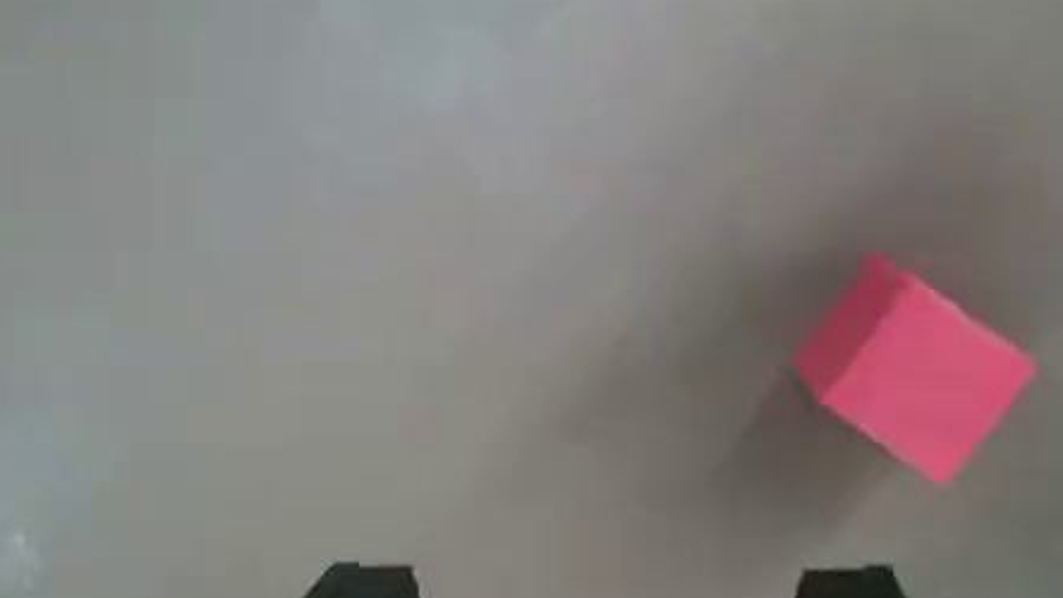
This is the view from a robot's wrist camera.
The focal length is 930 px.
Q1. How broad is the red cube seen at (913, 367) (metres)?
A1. about 0.082 m

